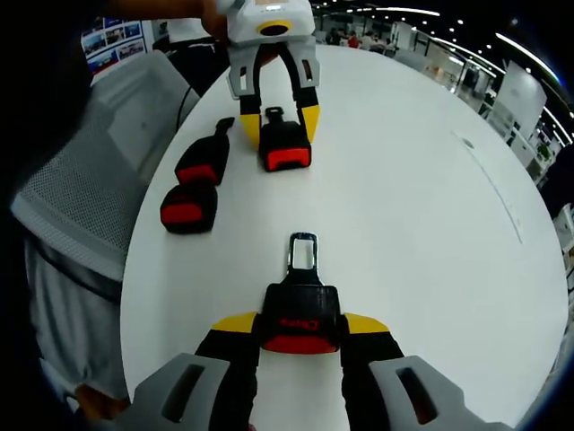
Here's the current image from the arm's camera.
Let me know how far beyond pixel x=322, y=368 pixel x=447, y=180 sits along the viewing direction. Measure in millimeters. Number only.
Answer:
96
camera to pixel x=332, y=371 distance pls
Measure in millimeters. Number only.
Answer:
106
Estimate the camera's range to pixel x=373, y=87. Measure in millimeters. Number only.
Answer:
380
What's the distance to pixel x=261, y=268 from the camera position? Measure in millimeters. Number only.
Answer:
149
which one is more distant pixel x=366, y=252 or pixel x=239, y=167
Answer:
pixel x=239, y=167
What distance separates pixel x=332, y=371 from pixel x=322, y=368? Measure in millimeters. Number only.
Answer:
8
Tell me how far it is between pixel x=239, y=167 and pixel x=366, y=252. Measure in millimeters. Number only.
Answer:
165
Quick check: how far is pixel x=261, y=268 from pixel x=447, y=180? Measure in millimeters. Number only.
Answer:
273
